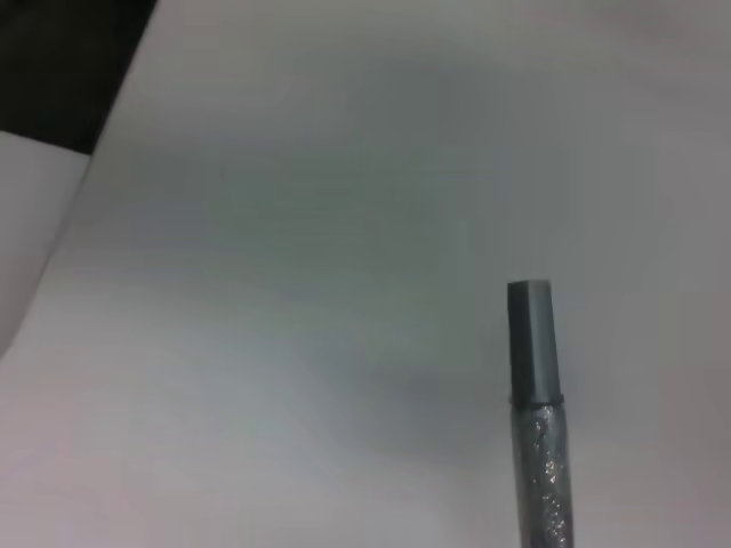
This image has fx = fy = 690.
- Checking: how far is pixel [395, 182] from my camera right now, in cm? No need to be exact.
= 30
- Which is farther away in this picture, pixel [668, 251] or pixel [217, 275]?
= pixel [668, 251]
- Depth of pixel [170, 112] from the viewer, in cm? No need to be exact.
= 29
